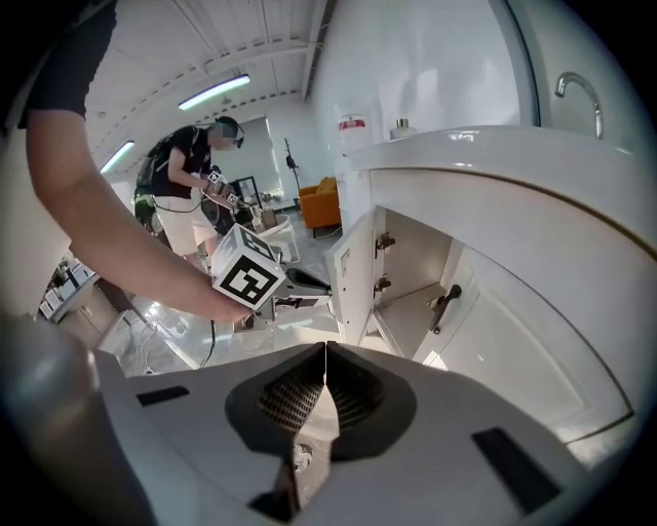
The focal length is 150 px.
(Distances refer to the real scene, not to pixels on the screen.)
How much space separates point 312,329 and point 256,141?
13.463ft

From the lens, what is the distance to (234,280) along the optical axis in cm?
17.2

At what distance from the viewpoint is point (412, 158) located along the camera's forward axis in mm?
187

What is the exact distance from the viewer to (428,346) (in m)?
0.301

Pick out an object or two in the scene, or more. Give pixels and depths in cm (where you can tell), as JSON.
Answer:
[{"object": "black handle", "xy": [443, 304], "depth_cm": 21.8}, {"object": "tap", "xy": [588, 84]}, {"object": "cabinet", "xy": [417, 276], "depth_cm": 62.9}]

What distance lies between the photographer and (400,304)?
637 millimetres

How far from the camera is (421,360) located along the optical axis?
336 millimetres

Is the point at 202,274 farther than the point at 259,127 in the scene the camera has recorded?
No

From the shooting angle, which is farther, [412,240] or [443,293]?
[443,293]

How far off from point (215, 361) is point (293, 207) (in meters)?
3.571

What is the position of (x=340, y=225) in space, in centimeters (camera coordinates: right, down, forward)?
(17.7, -56.0, 212.2)

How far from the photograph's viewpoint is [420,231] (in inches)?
19.93

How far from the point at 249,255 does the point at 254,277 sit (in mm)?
30

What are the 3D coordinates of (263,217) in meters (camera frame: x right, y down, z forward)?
(-0.502, -0.378, 1.133)

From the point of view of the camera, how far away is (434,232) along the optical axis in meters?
0.529

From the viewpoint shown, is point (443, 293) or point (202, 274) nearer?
point (202, 274)

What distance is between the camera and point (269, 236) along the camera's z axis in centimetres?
114.1

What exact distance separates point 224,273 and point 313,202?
1687 mm
